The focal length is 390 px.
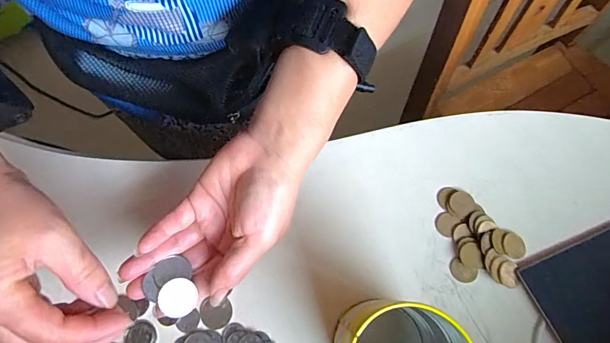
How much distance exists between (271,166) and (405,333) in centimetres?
16.2

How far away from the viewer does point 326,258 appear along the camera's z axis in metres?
0.308

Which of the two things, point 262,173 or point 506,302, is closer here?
point 262,173

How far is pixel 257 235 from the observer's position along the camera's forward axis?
0.236 meters

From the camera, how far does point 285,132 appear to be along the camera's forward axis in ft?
0.805

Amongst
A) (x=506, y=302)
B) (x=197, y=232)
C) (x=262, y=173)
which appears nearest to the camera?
(x=262, y=173)

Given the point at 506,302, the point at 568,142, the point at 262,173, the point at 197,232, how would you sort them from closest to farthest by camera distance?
the point at 262,173, the point at 197,232, the point at 506,302, the point at 568,142

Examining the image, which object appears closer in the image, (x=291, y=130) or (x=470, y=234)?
(x=291, y=130)

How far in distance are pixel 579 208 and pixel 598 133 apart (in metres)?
0.079

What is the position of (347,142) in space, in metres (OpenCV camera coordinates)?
(0.037, -0.026, 0.342)

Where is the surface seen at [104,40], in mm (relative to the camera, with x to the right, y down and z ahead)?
(-170, -111, 325)

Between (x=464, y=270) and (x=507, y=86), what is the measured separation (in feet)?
1.732

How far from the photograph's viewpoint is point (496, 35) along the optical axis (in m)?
0.559

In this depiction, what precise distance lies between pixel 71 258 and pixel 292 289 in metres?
0.160

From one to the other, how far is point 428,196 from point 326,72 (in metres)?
0.150

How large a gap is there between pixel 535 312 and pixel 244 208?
0.234m

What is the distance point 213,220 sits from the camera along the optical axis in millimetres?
269

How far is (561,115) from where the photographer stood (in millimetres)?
349

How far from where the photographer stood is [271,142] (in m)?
0.245

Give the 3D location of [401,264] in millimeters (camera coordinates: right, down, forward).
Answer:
(76, 74, 309)

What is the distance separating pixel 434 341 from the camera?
0.893ft

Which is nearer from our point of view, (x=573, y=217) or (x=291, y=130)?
(x=291, y=130)

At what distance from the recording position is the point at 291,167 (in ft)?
0.797
